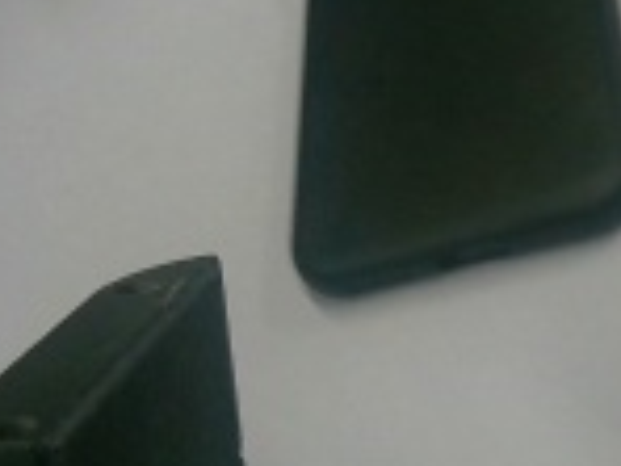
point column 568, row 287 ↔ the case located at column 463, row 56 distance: 60 millimeters
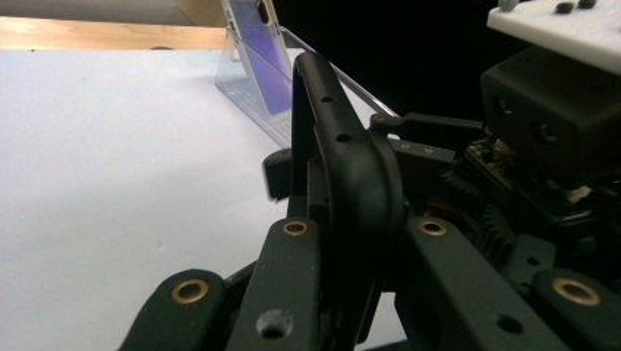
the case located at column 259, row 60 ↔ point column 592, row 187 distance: 321 millimeters
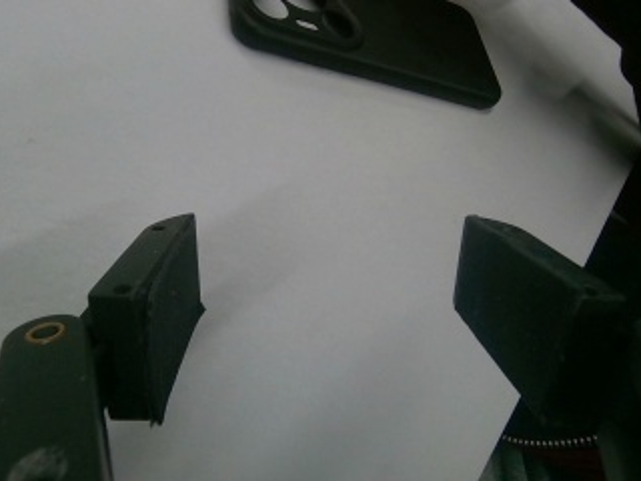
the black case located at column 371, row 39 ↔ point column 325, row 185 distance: 91 millimeters
